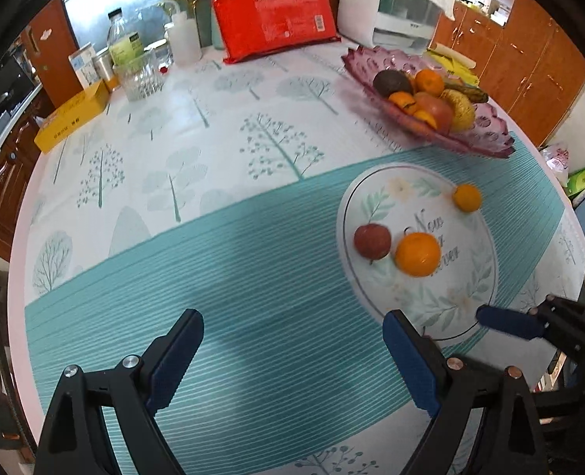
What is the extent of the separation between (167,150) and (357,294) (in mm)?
268

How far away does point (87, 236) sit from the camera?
0.664 feet

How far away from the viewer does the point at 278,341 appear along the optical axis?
0.565 ft

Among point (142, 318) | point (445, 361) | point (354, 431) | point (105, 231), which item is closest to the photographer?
point (445, 361)

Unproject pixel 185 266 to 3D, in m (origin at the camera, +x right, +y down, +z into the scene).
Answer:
(-0.094, 0.025, 0.195)

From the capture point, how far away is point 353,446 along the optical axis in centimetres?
13.3

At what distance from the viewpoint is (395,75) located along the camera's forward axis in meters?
0.250

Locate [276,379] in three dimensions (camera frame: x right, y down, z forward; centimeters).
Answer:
(-1.2, 10.7, 15.9)

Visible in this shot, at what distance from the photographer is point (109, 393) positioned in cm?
4.9

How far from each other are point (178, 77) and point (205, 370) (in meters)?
0.480

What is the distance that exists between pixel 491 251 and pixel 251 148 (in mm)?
309

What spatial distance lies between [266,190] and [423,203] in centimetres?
16.9

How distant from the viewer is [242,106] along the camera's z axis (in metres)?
0.295

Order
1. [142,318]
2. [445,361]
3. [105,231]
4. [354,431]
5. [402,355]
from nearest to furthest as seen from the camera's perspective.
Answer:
[445,361] < [402,355] < [354,431] < [142,318] < [105,231]

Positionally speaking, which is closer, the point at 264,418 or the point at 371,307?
the point at 264,418

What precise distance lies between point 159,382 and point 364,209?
21.5 centimetres

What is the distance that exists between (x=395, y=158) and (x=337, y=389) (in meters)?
0.253

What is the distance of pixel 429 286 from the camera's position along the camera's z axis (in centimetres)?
19.4

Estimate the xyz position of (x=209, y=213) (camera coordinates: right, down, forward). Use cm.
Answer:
(-7.8, -2.3, 21.8)

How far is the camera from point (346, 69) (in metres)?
0.235

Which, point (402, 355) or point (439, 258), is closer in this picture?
point (402, 355)

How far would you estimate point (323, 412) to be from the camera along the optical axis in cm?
14.7

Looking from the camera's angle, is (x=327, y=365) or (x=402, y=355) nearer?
(x=402, y=355)
